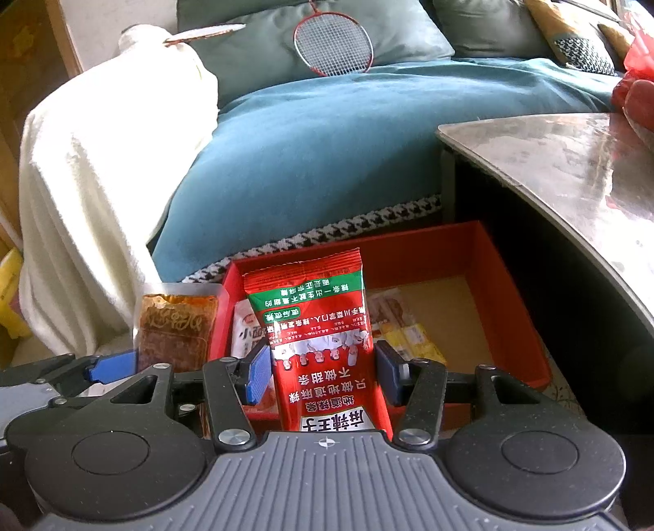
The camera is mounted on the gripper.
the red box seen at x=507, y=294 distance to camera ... 22.6 centimetres
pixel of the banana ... Not visible
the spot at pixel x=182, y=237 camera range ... 30.9 centimetres
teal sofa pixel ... x=327, y=143
